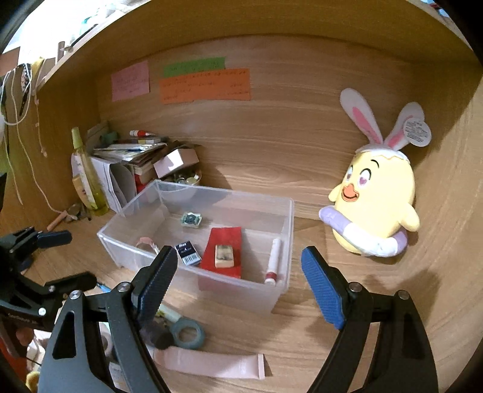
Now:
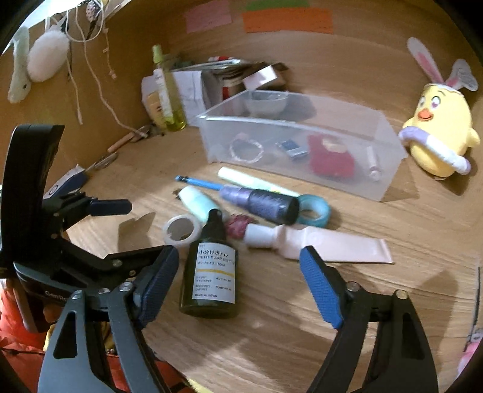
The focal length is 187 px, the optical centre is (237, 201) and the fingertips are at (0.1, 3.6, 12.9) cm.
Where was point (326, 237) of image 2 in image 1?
[196, 358]
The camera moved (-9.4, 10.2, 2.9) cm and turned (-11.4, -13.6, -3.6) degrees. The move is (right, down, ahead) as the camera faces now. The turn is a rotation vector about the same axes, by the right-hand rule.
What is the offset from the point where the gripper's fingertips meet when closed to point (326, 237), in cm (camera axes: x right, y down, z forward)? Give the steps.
In image 1: (196, 358)
Lens distortion: too large to triangulate
Estimated depth ≈ 15.2 cm
Right of the camera ≈ 7.9 cm
Down from the camera ≈ 3.2 cm
From the fingertips = (right, down, depth) - fingertips = (7.9, 3.2, 15.2) - (0.1, 3.6, 12.9) = (7.8, -0.4, 2.3) cm
Would the fingertips close on that exact spot? no
